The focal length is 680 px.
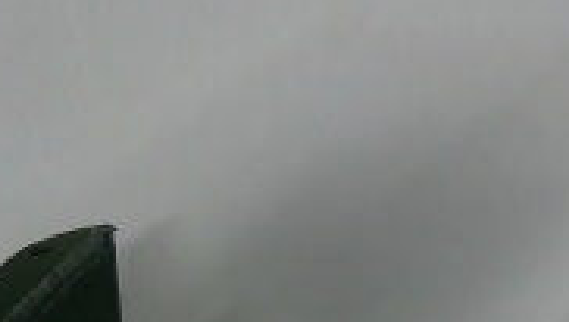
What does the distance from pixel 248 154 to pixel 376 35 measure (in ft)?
0.13

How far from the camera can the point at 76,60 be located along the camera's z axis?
152mm

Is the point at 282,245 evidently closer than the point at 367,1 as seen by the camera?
Yes

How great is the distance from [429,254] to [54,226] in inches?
2.80

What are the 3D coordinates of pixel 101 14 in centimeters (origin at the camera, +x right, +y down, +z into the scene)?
(-4.0, -3.2, 15.7)

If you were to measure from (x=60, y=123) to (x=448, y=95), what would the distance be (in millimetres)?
79

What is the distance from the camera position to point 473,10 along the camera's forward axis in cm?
14.7

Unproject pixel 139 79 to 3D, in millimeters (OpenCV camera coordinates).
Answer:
(-30, -17, 148)

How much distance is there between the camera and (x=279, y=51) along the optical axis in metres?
0.15

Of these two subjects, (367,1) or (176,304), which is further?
(367,1)

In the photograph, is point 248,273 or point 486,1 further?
point 486,1

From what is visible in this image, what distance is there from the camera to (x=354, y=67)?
0.470 ft

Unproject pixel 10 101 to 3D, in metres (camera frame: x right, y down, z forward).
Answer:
(-0.056, -0.012, 0.149)

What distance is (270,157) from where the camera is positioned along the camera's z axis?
0.14 meters

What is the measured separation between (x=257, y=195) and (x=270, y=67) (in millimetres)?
30

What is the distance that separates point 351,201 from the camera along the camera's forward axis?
0.13 m

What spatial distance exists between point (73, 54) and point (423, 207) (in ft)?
0.27

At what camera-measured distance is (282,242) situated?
126mm

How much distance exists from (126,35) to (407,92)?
62 millimetres

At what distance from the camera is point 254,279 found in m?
0.12

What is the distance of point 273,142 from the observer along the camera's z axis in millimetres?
137
